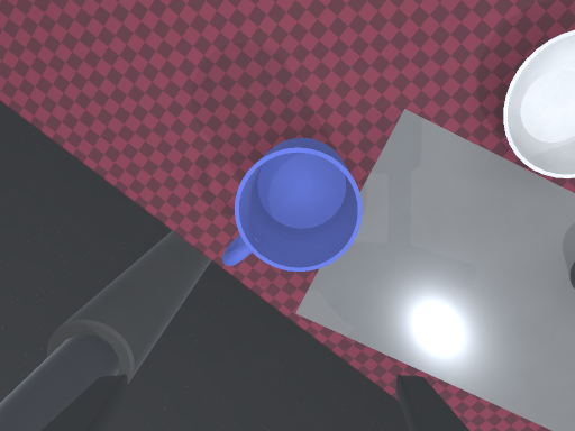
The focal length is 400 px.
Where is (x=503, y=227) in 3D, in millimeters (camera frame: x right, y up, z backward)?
(195, -11, -361)

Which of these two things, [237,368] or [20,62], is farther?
[237,368]

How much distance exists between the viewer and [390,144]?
1.144 feet

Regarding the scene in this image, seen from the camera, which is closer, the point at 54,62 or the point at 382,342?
the point at 54,62

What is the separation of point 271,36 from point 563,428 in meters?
0.478

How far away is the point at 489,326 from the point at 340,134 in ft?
0.769

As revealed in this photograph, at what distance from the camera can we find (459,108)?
13.31 inches

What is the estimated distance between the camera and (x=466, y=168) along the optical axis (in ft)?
1.148

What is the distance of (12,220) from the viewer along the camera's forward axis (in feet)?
2.228

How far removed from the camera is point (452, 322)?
1.272ft

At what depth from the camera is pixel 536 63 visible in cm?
31.1

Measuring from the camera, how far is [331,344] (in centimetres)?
40.2

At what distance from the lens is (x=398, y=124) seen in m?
0.344

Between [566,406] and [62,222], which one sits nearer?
[566,406]

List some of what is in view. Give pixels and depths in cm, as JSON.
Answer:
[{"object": "bowl", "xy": [545, 109], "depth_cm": 33.0}, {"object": "mug", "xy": [297, 208], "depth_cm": 36.4}]

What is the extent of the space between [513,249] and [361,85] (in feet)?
0.669

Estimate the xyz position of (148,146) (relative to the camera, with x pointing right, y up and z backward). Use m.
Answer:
(-0.126, 0.063, -0.362)

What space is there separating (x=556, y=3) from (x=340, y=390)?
87.5cm
